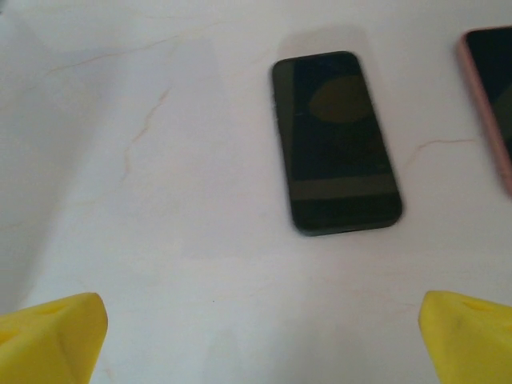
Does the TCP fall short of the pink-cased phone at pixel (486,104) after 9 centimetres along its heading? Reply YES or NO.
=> YES
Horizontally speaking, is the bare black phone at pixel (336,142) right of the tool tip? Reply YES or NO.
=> YES
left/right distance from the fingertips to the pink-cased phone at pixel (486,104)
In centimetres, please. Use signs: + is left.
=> -16.3
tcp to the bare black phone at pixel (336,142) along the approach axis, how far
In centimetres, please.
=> 15.0
